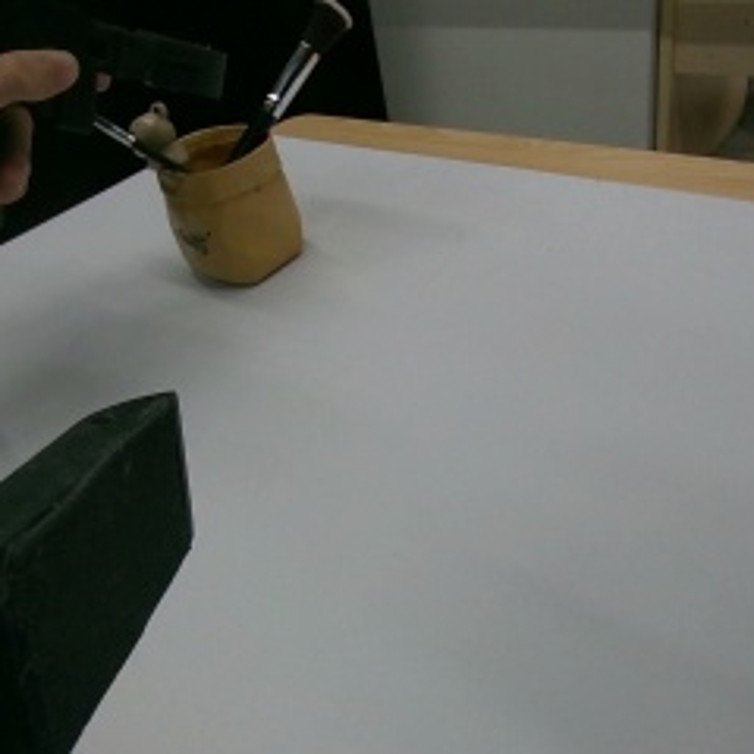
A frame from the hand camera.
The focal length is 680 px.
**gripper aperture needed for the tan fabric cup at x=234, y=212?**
roughly 7.5 centimetres

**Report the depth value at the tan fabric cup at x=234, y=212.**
roughly 40.0 centimetres

